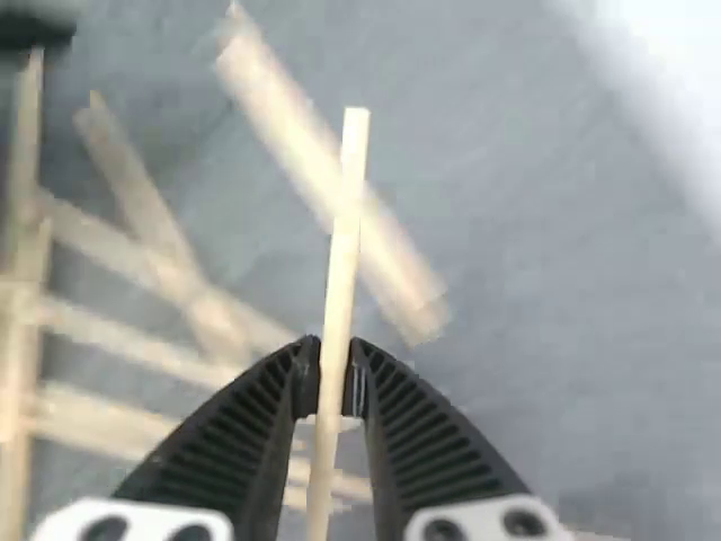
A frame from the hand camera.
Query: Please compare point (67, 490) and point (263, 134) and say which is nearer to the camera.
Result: Point (67, 490).
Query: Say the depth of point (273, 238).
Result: Around 26.5 centimeters.
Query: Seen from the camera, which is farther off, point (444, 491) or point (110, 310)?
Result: Point (110, 310).
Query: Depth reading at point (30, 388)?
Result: Around 21.4 centimeters.
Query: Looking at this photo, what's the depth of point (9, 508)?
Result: Around 20.2 centimeters.
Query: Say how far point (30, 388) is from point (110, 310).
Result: Around 4.4 centimeters.
